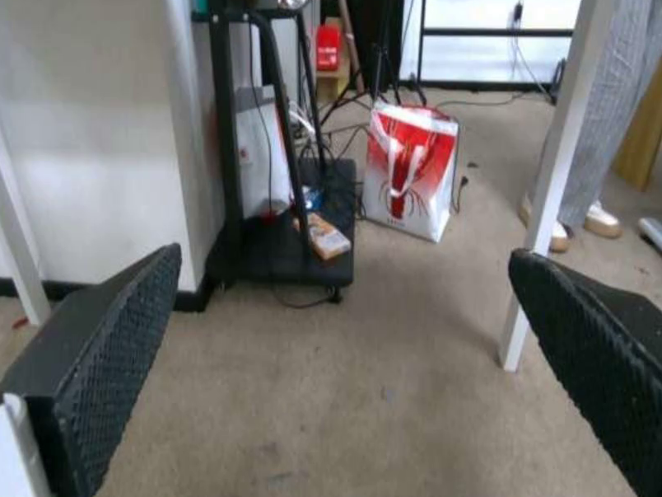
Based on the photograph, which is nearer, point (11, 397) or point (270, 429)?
point (11, 397)

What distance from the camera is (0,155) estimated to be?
3.061 feet

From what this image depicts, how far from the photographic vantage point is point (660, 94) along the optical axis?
162.8 cm

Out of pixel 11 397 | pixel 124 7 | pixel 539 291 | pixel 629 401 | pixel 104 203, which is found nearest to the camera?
pixel 11 397

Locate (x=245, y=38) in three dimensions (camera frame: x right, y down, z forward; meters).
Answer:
(-0.262, -0.483, 1.206)

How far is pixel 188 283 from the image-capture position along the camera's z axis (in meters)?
1.062

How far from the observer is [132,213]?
3.244ft

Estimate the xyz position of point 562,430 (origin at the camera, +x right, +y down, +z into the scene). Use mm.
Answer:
(481, 284, 855)

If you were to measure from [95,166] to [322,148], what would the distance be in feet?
2.581

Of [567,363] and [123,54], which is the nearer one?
[567,363]

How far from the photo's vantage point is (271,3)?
95.0 centimetres

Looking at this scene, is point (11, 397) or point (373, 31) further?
point (373, 31)

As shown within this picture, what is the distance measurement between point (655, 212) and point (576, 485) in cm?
120.3

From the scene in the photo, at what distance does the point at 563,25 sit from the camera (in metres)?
2.663

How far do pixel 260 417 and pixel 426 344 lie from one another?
44.0cm

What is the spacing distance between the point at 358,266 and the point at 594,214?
875 millimetres

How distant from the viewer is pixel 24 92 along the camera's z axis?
876 mm

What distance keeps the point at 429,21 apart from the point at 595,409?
2921mm

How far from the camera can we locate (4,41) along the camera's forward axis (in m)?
0.834

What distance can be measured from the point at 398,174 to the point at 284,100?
483 millimetres

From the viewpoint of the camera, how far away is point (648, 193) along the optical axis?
1.698m

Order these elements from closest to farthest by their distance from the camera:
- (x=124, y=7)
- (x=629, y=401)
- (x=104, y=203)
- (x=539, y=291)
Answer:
1. (x=629, y=401)
2. (x=539, y=291)
3. (x=124, y=7)
4. (x=104, y=203)

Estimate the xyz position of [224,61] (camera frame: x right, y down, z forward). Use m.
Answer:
(-0.261, -0.342, 0.956)
